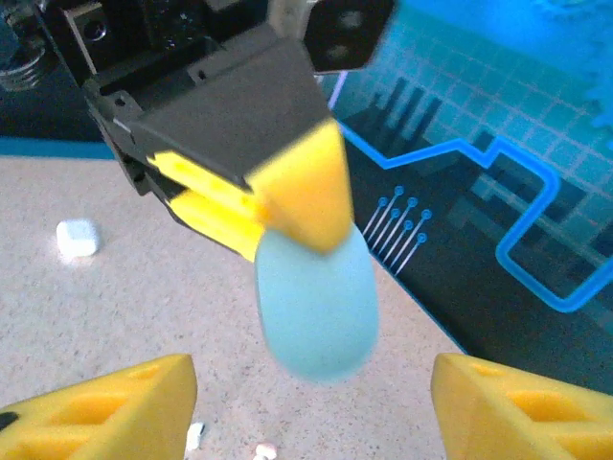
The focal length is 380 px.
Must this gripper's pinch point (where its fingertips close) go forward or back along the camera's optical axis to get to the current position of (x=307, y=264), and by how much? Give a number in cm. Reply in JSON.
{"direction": "forward", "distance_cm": 3.0}

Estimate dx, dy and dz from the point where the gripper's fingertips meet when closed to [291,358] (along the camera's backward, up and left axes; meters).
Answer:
(-0.026, -0.005, 0.007)

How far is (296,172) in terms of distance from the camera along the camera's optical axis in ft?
0.350

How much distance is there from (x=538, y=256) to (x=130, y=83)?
22.63 inches

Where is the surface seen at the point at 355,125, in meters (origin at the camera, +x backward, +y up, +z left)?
(-0.786, 0.228, -0.100)

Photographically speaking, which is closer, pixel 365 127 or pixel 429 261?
pixel 429 261

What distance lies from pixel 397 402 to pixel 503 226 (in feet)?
1.010

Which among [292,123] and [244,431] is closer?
[292,123]

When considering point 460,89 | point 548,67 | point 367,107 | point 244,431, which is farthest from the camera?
point 367,107

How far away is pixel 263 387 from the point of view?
42.5 centimetres

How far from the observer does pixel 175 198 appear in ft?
0.473

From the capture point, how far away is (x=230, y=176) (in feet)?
0.336

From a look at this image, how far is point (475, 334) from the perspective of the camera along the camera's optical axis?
24.24 inches

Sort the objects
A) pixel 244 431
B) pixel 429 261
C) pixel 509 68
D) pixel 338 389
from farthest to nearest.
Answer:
pixel 429 261 > pixel 509 68 > pixel 338 389 > pixel 244 431

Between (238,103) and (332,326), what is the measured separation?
0.248 ft

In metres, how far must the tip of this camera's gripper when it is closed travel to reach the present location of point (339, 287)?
0.038

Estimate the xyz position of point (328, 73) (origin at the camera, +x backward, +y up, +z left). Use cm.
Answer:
(-17.8, 7.6, -1.0)

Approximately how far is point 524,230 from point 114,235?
0.590 meters

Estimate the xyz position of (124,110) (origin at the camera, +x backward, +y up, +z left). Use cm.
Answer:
(-11.0, 3.6, 5.4)

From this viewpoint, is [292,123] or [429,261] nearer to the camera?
[292,123]

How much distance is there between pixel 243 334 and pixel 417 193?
404 mm

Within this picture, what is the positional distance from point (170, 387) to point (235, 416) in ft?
1.141

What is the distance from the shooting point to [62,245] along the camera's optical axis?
462 mm

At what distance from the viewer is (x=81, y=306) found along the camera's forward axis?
42.0 cm

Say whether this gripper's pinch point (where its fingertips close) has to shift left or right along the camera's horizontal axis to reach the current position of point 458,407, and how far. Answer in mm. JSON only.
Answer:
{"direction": "right", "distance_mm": 31}

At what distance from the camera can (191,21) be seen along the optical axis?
127mm

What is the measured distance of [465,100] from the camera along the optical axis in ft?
1.967
